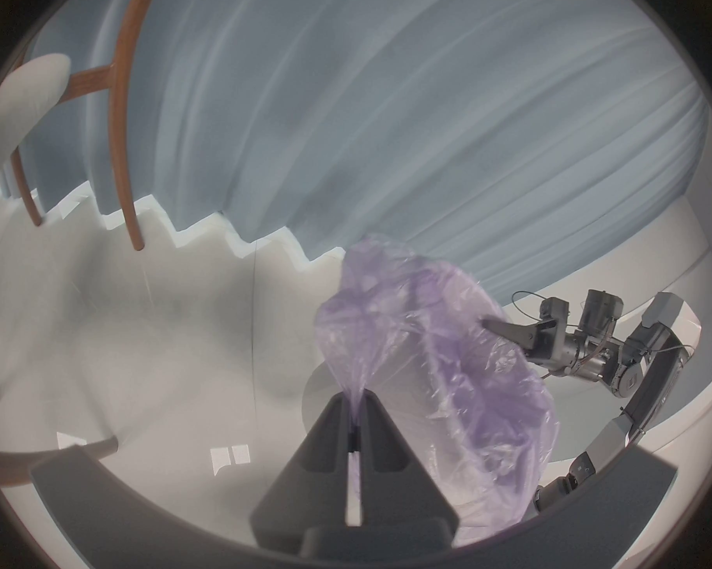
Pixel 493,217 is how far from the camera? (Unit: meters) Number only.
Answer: 0.590
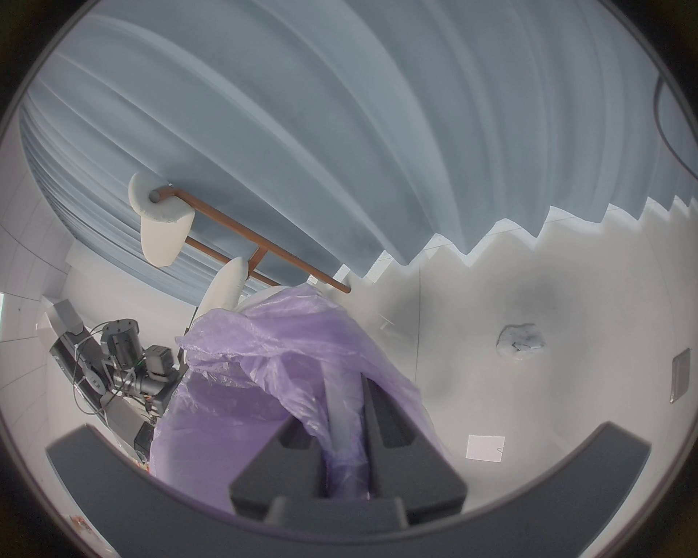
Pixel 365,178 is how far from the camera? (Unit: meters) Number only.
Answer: 0.395
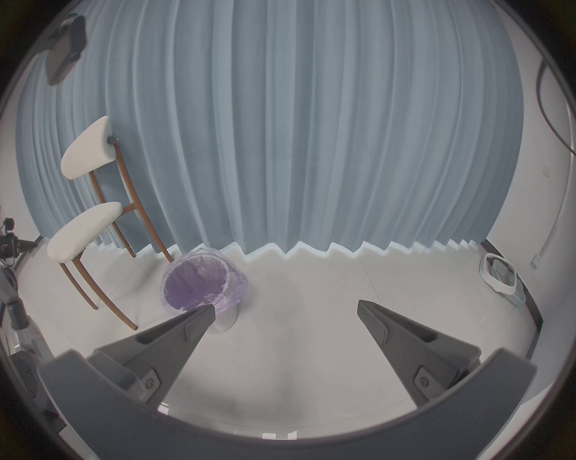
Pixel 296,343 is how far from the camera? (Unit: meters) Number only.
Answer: 0.487
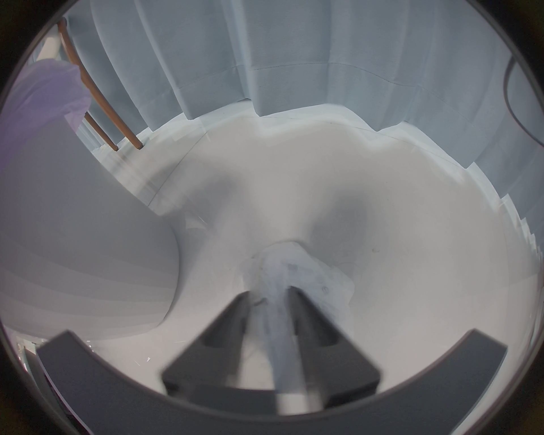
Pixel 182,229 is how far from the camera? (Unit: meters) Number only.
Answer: 0.194
